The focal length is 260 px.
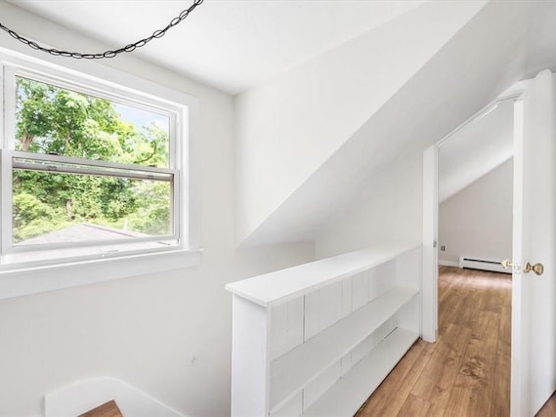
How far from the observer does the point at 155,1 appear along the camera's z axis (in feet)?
3.60

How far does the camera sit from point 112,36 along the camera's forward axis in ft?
4.44

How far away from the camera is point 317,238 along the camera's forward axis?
2904 mm

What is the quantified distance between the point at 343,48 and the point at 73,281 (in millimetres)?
1786

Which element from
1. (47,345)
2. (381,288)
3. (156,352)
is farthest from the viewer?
(381,288)

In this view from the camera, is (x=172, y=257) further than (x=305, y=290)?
Yes

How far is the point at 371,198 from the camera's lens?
2482mm

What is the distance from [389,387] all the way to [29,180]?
90.6 inches

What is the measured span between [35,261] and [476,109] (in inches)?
115

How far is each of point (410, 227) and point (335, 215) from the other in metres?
0.67

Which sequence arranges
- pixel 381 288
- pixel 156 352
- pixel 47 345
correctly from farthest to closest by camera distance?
pixel 381 288, pixel 156 352, pixel 47 345

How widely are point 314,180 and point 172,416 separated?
5.66ft

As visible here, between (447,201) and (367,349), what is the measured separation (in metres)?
4.06

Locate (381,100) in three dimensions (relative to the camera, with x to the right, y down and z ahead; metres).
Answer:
(0.50, -0.52, 1.25)

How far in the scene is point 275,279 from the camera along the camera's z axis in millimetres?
1226

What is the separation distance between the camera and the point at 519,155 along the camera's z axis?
1.29m

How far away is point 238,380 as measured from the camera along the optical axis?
3.58 ft

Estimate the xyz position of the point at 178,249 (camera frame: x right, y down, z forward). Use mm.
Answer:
(-649, 270, 1773)

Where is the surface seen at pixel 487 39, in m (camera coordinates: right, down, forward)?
(0.99, -0.80, 1.20)

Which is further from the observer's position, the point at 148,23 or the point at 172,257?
the point at 172,257

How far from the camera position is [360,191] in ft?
7.62

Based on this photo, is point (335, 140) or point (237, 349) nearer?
point (237, 349)

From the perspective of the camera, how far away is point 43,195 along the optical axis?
1.35 meters
